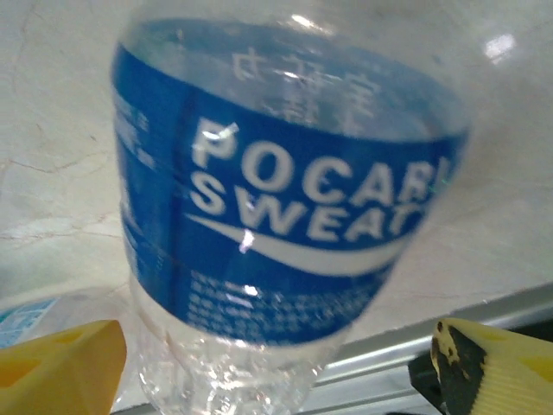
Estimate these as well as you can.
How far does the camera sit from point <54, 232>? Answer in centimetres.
14.9cm

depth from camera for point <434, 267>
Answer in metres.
0.129m

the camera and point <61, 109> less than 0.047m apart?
no

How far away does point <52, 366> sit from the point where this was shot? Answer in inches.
2.6in

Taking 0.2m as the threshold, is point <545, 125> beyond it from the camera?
no

